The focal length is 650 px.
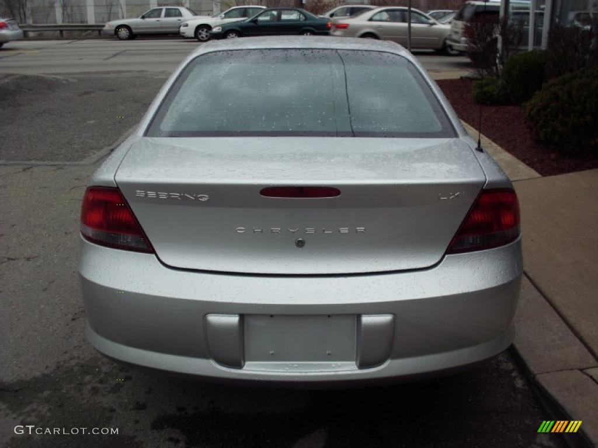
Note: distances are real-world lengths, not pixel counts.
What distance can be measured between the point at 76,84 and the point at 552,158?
880 centimetres

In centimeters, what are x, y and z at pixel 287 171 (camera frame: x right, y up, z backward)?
(-5, 20, -246)

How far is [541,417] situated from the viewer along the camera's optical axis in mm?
3000

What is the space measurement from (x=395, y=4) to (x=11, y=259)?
112 ft

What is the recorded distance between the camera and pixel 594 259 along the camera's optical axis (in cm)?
444

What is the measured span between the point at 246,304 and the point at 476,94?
26.2 feet

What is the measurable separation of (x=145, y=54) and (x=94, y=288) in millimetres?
18262

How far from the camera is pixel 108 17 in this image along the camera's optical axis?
42844 mm

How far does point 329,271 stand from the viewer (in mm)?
2416

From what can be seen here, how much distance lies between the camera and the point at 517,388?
128 inches

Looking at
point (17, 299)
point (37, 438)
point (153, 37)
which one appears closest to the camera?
point (37, 438)

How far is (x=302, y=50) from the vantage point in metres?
3.61

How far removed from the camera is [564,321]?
3.68 metres

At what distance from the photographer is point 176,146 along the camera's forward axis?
9.29 feet

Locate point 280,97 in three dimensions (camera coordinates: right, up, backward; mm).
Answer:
(-94, 628, -3230)

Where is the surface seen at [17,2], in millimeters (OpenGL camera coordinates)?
(-16250, 12807, -37594)

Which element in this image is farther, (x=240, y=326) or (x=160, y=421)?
(x=160, y=421)

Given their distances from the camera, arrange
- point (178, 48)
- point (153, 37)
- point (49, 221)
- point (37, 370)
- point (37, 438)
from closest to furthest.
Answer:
point (37, 438) → point (37, 370) → point (49, 221) → point (178, 48) → point (153, 37)

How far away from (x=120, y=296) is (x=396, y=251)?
1.07 metres

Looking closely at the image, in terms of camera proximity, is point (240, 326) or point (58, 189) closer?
point (240, 326)

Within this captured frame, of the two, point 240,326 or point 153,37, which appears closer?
point 240,326

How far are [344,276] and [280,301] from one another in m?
0.26

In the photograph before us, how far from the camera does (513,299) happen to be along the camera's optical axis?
261 centimetres
